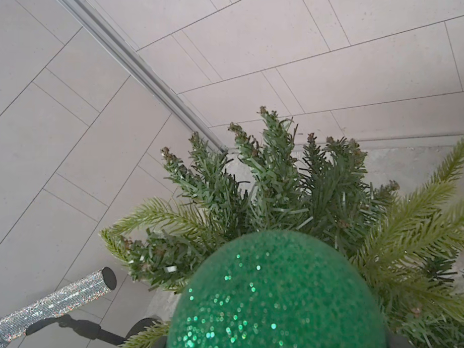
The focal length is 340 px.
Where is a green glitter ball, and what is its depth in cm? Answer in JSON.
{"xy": [278, 345], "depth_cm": 7.0}
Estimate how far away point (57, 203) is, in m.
0.701
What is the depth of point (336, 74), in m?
0.586
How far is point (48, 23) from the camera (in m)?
0.684
